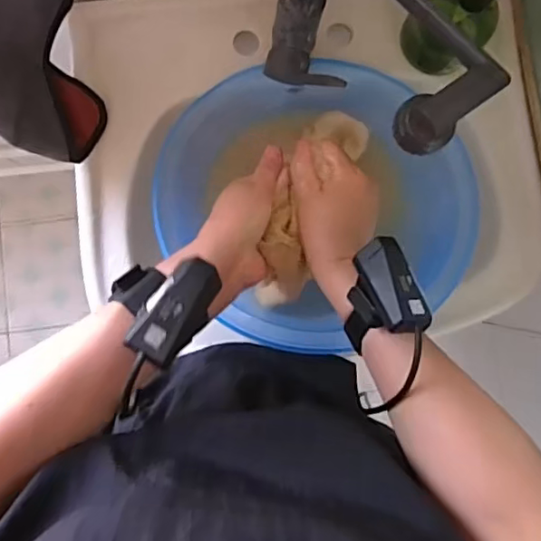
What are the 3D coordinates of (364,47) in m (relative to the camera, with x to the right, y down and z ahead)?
(0.109, -0.257, 0.636)

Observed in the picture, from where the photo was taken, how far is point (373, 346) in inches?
17.22

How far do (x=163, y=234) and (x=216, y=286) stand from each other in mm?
195

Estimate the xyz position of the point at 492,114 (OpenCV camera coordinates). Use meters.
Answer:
(0.256, -0.181, 0.643)

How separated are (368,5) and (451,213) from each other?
0.253m

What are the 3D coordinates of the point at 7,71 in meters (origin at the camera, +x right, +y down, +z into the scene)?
(-0.240, -0.185, 0.518)

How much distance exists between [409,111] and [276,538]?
0.328 meters

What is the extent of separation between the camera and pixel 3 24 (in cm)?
48.0

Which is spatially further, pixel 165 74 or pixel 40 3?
pixel 165 74

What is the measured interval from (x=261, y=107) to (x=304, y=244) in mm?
239

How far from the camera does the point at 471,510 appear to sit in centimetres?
36.7

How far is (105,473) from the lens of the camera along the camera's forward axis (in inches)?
13.76

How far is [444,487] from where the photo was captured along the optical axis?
386mm

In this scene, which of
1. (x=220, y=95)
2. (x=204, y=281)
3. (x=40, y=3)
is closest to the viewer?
(x=204, y=281)

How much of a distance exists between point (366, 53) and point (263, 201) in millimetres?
280

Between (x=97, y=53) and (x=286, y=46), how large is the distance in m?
0.219

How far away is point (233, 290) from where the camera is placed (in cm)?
44.8

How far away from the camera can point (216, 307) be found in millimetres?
433

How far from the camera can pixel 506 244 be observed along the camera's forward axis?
65.7 cm

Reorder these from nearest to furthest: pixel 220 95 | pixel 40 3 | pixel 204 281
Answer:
pixel 204 281 < pixel 40 3 < pixel 220 95

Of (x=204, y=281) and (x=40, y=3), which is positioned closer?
(x=204, y=281)

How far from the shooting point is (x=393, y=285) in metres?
0.408

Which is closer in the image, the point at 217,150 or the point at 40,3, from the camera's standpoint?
the point at 40,3
